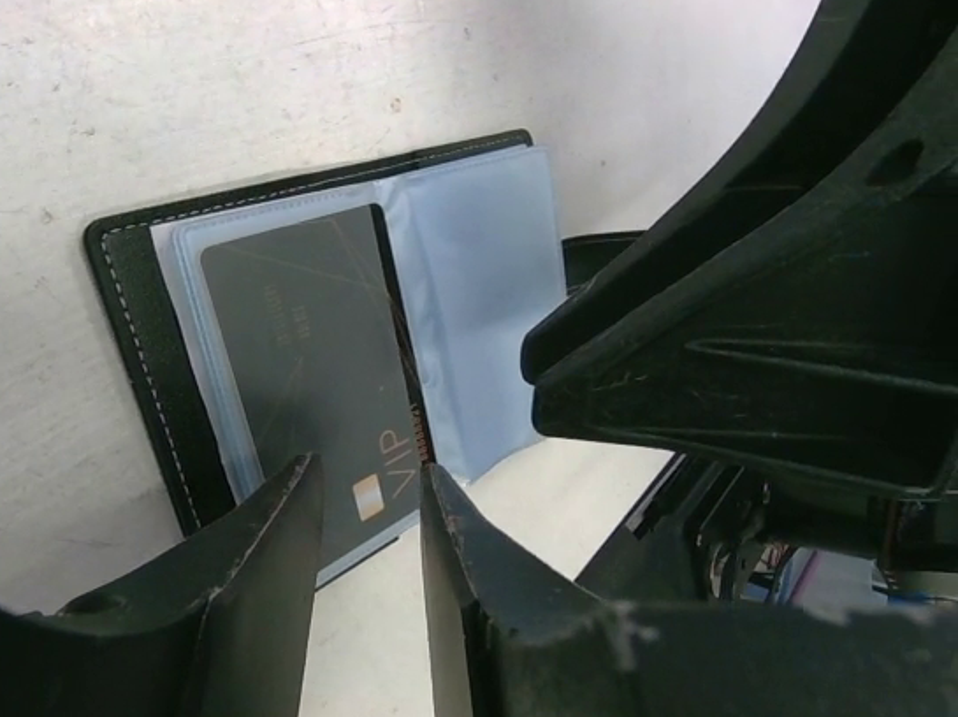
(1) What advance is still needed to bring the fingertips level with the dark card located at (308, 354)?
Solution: 3 cm
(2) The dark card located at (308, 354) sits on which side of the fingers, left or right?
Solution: Left
